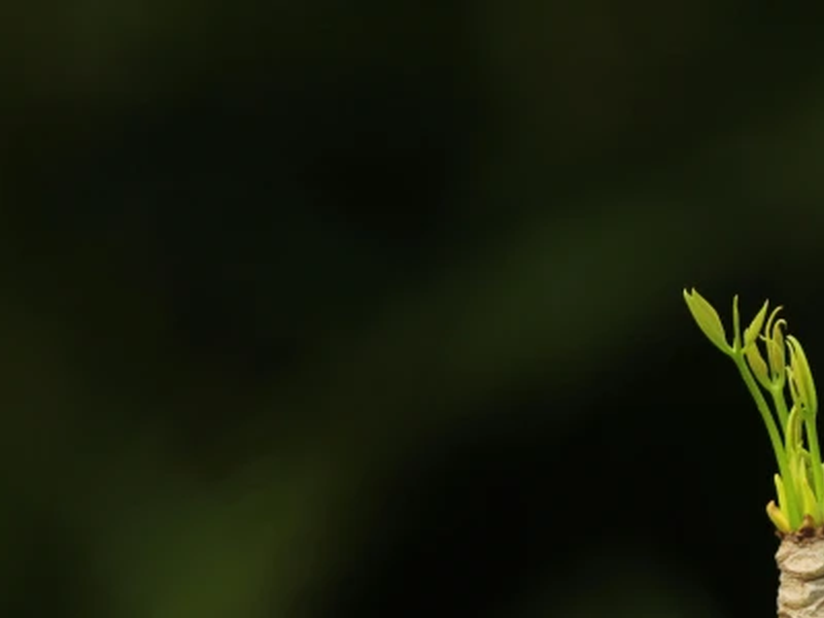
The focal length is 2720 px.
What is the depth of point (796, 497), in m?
0.497
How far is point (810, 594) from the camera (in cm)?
49.5
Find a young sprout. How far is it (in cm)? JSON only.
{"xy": [779, 417], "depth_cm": 53.7}
